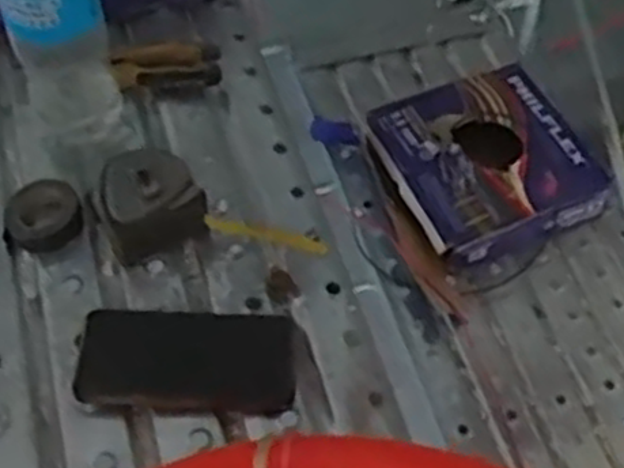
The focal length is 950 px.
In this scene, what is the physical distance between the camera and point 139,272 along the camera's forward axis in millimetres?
773

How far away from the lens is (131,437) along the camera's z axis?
69.2cm

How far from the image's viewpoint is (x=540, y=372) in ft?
3.961

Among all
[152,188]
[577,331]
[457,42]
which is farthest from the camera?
[457,42]

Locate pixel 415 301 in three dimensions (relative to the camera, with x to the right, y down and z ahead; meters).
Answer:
(0.138, 0.090, 1.279)

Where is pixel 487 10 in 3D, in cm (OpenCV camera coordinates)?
(30.4, -38.7, 163.2)

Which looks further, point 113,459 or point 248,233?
point 248,233

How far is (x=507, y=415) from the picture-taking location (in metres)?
1.179

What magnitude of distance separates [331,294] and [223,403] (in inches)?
5.15

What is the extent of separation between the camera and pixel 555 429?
118.3 centimetres

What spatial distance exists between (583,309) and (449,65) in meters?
0.511

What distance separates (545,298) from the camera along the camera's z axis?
126.8 centimetres

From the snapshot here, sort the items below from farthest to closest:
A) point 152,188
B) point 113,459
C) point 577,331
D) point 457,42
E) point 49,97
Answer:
point 457,42, point 577,331, point 49,97, point 152,188, point 113,459

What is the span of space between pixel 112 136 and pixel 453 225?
0.562 m

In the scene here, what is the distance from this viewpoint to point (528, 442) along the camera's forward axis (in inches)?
46.33

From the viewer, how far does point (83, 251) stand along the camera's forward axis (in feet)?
2.574

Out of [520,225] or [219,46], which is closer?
[219,46]

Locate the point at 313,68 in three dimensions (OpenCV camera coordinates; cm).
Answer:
(0.2, -26.0, 149.0)

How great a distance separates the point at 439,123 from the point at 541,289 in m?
0.267

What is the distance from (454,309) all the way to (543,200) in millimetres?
198

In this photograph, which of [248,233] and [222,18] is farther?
[222,18]

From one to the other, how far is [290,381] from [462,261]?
2.011ft

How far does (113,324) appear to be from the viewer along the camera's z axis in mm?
724
